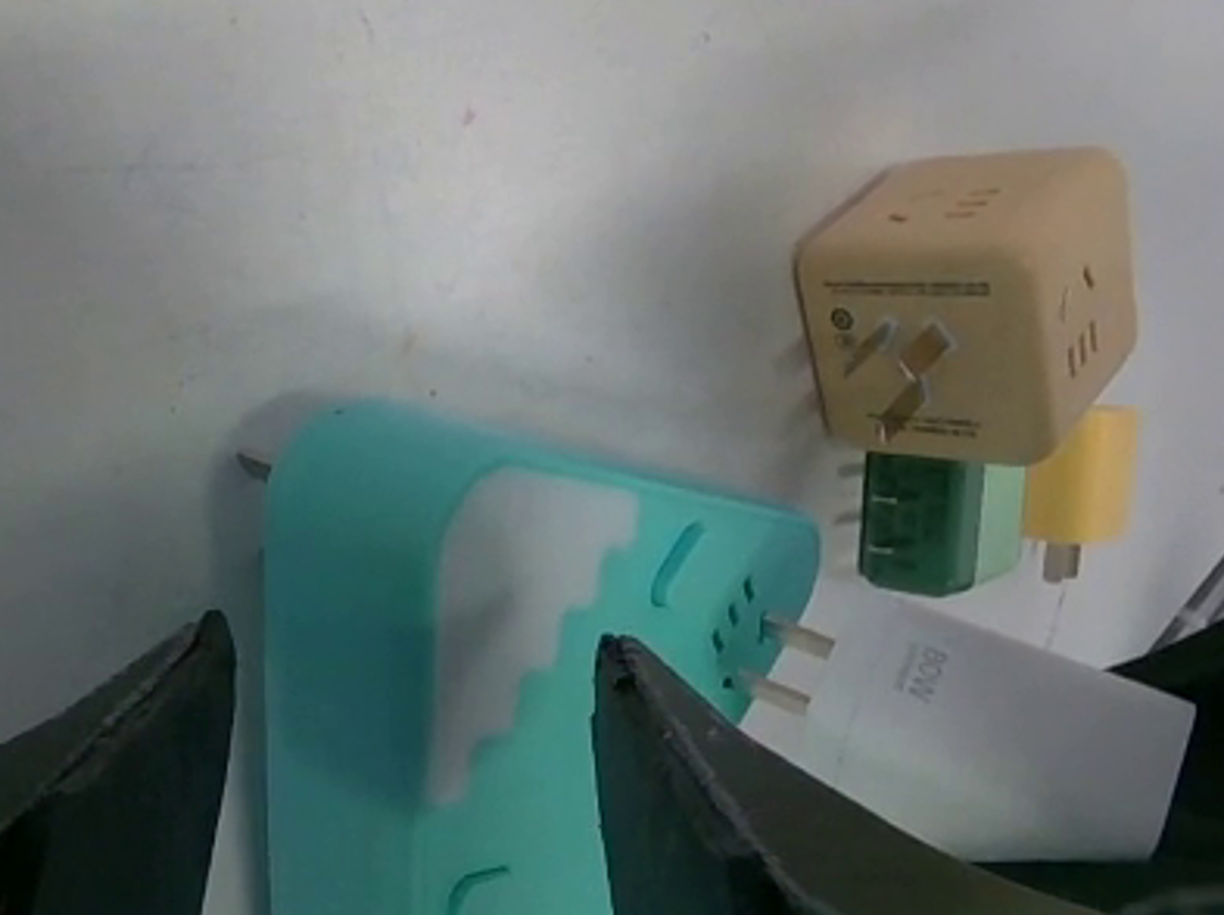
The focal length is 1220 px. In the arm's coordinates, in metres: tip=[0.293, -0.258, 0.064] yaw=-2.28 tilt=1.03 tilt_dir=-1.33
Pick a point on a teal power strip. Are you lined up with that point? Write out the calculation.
Teal power strip: pixel (453, 564)
Going straight down, the gripper lands at: (320, 633)
Error right in the image ≈ 0.011 m
Error up in the image ≈ 0.011 m
Image right, in the arm's axes = (cos(yaw), sin(yaw)) = (cos(-2.28), sin(-2.28)) = (-0.651, -0.759)
Image up, in the arm's axes = (-sin(yaw), cos(yaw)) = (0.759, -0.651)
Move = error right × image right + error up × image up = 0.011 × (-0.651, -0.759) + 0.011 × (0.759, -0.651) = (0.001, -0.016) m
Target = tip + move = (0.293, -0.258) + (0.001, -0.016) = (0.294, -0.274) m
Length of the move = √(0.001² + (-0.016)²) = 0.016 m
Lined up (within 0.02 m)? 0.016 < 0.02, so yes
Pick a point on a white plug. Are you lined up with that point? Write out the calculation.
White plug: pixel (995, 745)
Going straight down, the gripper lands at: (320, 633)
Error right in the image ≈ 0.095 m
Error up in the image ≈ -0.024 m
Image right, in the arm's axes = (cos(yaw), sin(yaw)) = (cos(-2.28), sin(-2.28)) = (-0.651, -0.759)
Image up, in the arm's axes = (-sin(yaw), cos(yaw)) = (0.759, -0.651)
Move = error right × image right + error up × image up = 0.095 × (-0.651, -0.759) + (-0.024) × (0.759, -0.651) = (-0.080, -0.056) m
Target = tip + move = (0.293, -0.258) + (-0.080, -0.056) = (0.213, -0.314) m
Length of the move = √((-0.080)² + (-0.056)²) = 0.098 m
Lined up (within 0.02 m)? 0.098 ≥ 0.02, so no
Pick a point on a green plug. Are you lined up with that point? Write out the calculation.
Green plug: pixel (939, 521)
Going straight down, the gripper lands at: (320, 633)
Error right in the image ≈ 0.207 m
Error up in the image ≈ -0.002 m
Image right, in the arm's axes = (cos(yaw), sin(yaw)) = (cos(-2.28), sin(-2.28)) = (-0.651, -0.759)
Image up, in the arm's axes = (-sin(yaw), cos(yaw)) = (0.759, -0.651)
Move = error right × image right + error up × image up = 0.207 × (-0.651, -0.759) + (-0.002) × (0.759, -0.651) = (-0.136, -0.156) m
Target = tip + move = (0.293, -0.258) + (-0.136, -0.156) = (0.157, -0.414) m
Length of the move = √((-0.136)² + (-0.156)²) = 0.207 m
Lined up (within 0.02 m)? 0.207 ≥ 0.02, so no
